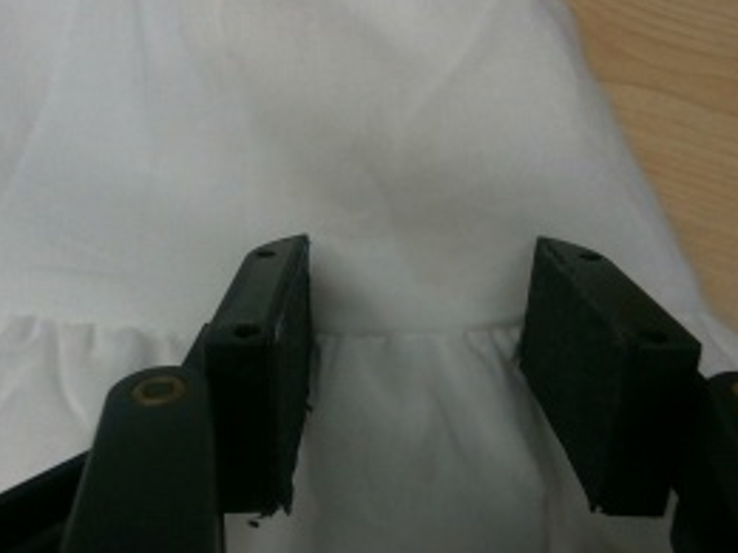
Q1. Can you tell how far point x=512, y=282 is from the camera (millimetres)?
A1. ~113mm

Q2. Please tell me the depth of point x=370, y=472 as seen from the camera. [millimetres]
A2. ~95mm

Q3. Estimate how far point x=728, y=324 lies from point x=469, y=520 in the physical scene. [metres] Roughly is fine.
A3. ~0.06m

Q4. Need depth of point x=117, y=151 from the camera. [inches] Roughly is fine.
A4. ~5in

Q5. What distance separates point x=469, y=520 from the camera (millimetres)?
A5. ~91mm

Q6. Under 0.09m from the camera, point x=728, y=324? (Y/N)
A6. N

